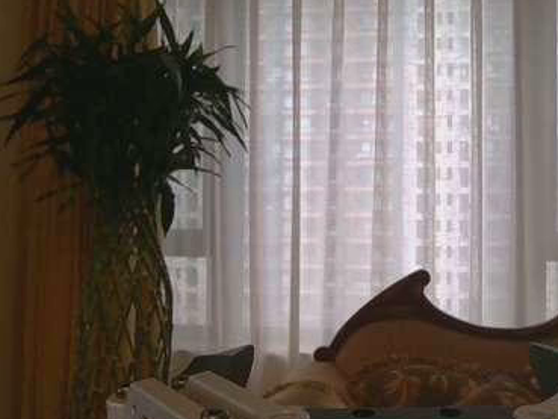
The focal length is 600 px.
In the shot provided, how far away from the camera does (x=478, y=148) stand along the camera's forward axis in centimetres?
242.4

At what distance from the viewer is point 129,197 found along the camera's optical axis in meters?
1.935

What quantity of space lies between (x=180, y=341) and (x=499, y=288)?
1.412m

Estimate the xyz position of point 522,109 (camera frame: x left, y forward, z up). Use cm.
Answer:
(-101.9, 238.9, 42.1)

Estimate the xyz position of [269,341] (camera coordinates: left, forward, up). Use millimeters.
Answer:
(34, 2597, -570)

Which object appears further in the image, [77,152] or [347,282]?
[347,282]

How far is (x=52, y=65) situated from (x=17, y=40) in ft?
2.995

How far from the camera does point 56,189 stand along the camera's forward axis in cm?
250.8

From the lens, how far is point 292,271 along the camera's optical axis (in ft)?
8.446

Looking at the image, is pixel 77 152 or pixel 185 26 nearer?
pixel 77 152

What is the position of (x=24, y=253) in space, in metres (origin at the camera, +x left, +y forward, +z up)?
(1.066, 2.686, -0.188)

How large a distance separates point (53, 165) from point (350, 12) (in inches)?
55.08

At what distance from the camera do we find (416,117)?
248.4 cm

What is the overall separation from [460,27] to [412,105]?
0.386m

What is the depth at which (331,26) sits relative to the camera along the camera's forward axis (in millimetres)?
2574

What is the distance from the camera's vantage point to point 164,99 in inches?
74.03

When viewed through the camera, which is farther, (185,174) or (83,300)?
(185,174)

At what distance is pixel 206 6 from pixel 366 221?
1186 millimetres

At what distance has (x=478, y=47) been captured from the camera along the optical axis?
243.3 centimetres

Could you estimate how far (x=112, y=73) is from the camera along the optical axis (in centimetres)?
180.4

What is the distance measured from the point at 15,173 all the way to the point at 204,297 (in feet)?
3.099
